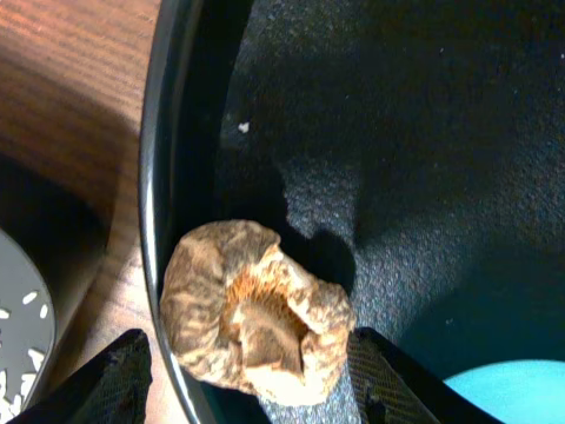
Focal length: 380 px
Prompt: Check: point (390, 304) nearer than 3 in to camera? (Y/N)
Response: N

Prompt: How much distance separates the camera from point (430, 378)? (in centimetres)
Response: 7.3 cm

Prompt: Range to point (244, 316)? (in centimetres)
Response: 10.3 cm

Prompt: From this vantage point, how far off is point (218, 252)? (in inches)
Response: 3.8 in

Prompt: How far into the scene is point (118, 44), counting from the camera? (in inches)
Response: 4.0 in

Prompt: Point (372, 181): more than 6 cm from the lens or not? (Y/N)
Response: Y

